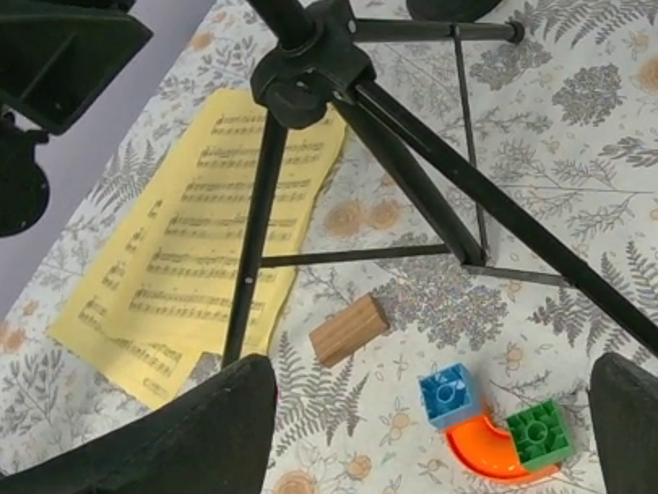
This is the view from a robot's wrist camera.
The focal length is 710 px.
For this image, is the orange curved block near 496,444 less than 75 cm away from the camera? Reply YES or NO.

YES

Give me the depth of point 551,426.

approx. 40.9 cm

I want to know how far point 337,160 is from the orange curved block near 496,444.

approx. 32.4 cm

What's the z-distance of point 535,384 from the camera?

approx. 45.4 cm

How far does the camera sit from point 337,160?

approx. 66.6 cm

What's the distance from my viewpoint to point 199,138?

approx. 79.9 cm

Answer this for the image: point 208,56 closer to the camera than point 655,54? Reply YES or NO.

NO

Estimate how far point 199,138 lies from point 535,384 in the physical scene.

approx. 48.9 cm

